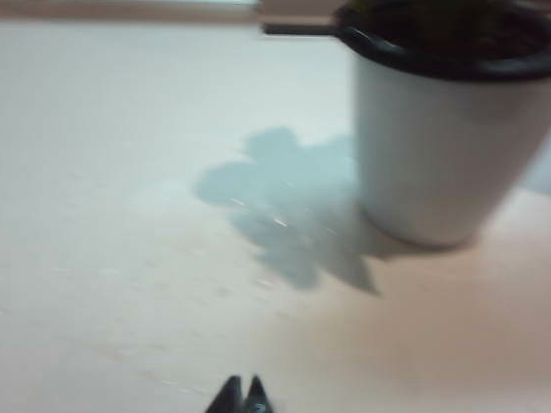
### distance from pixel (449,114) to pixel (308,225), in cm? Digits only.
12.9

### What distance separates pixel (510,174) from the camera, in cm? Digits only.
24.9

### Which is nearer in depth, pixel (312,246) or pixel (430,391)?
pixel (430,391)

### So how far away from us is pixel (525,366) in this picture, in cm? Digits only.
23.4

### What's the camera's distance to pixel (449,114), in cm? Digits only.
21.9

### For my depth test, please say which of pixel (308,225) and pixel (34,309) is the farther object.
pixel (308,225)

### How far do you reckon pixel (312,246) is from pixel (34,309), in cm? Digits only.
16.7

